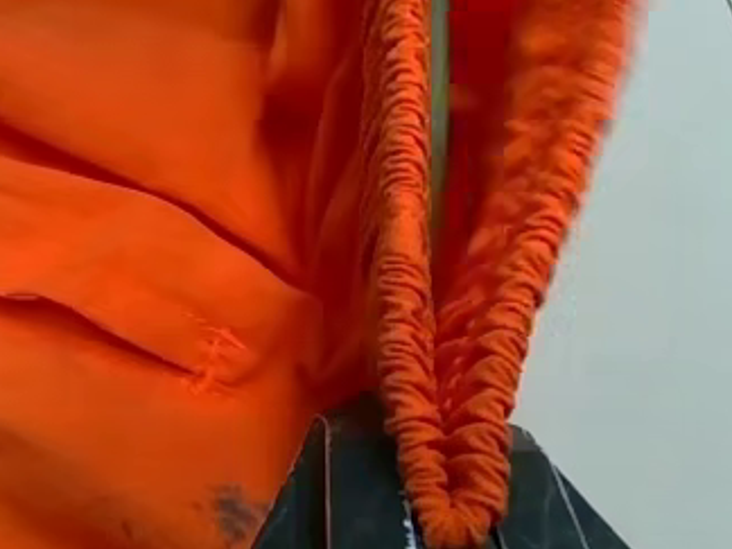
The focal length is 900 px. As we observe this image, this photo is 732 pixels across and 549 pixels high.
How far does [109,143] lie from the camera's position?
0.149 meters

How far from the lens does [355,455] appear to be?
0.233 feet

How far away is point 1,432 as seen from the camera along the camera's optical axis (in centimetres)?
11.2

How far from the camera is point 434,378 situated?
0.075 m

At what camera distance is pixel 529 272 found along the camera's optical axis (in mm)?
77

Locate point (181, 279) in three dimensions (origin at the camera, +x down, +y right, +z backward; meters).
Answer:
(0.001, -0.027, -0.134)

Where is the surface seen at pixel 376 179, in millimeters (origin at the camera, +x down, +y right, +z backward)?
(-8, 1, -81)

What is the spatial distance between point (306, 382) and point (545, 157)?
57mm

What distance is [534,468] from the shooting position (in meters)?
0.071

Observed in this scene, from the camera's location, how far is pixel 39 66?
15.5cm

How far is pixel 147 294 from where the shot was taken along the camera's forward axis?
0.131 meters

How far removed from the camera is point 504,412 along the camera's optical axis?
7.2 cm

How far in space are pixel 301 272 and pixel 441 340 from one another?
6.4 centimetres

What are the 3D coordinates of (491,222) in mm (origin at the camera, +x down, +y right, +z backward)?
(-5, 11, -81)

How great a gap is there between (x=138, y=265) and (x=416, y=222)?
6.8 centimetres
